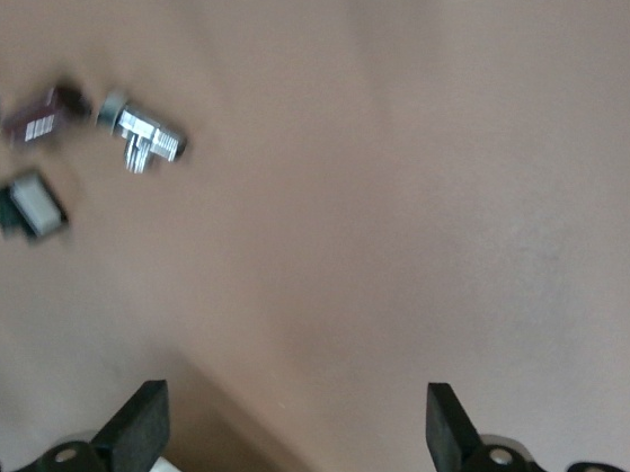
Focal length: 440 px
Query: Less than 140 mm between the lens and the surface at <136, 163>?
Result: No
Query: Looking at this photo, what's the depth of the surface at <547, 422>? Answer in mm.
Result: Roughly 341 mm
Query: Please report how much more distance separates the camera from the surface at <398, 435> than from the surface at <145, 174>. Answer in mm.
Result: Roughly 54 mm
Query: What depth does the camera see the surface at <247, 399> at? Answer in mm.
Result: Roughly 415 mm
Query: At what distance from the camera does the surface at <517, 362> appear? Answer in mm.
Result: Roughly 324 mm
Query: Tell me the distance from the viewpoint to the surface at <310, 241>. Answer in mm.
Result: Roughly 324 mm
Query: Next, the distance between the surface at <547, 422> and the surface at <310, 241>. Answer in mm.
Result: Roughly 240 mm
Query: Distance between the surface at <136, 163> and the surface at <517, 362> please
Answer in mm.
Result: Roughly 317 mm
